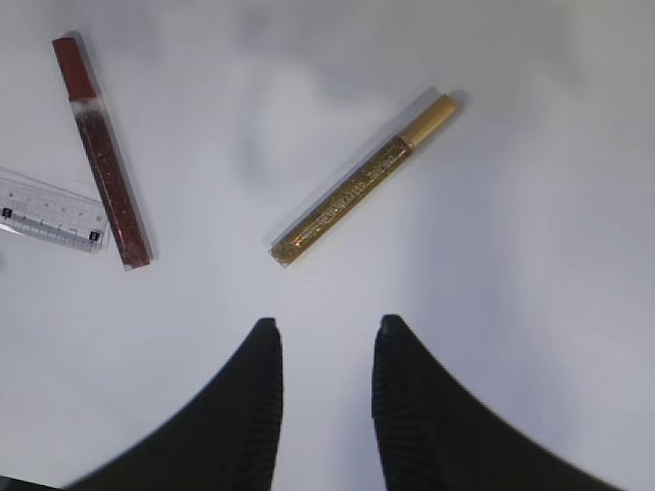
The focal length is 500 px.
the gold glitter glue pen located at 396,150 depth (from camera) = 10.7 in.
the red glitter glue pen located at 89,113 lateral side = Left.
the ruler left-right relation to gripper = Left.
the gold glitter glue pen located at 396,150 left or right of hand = Right.
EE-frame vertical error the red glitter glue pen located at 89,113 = Up by 0.6 in.
